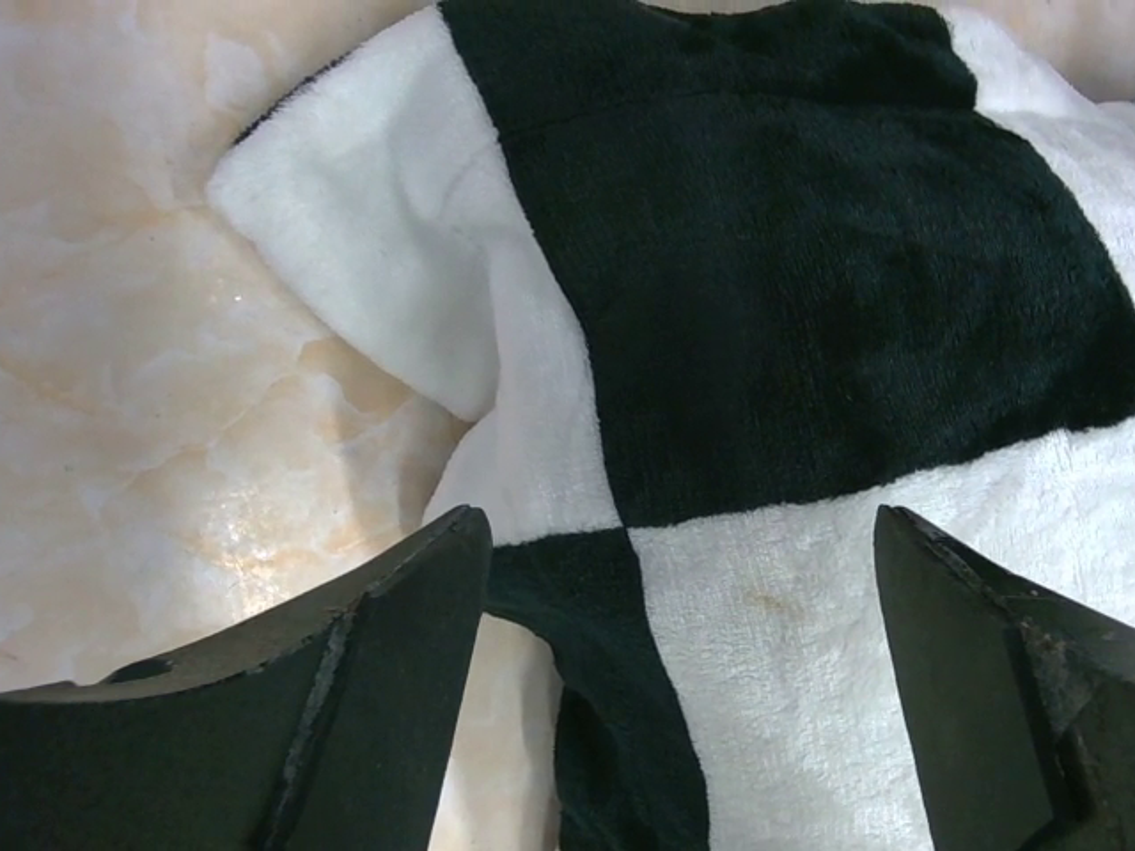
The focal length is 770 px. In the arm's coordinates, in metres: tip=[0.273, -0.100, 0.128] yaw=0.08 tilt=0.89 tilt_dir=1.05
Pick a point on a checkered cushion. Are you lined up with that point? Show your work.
Checkered cushion: at (807, 279)
Spot straight below the gripper: (572, 479)
Offset right in the picture: about 0.044 m
Offset up in the picture: about 0.048 m
Picture right, in the arm's axes = (cos(yaw), sin(yaw)) = (cos(0.08), sin(0.08)) = (0.997, 0.080)
Picture up, in the arm's axes = (-sin(yaw), cos(yaw)) = (-0.080, 0.997)
Move = offset right * picture right + offset up * picture up = 0.044 * (0.997, 0.080) + 0.048 * (-0.080, 0.997) = (0.040, 0.051) m
New position = tip + move = (0.273, -0.100) + (0.040, 0.051) = (0.313, -0.049) m
Distance to move = sqrt(0.040^2 + 0.051^2) = 0.065 m
Lined up (within 0.02 m)? 0.065 >= 0.02, so no
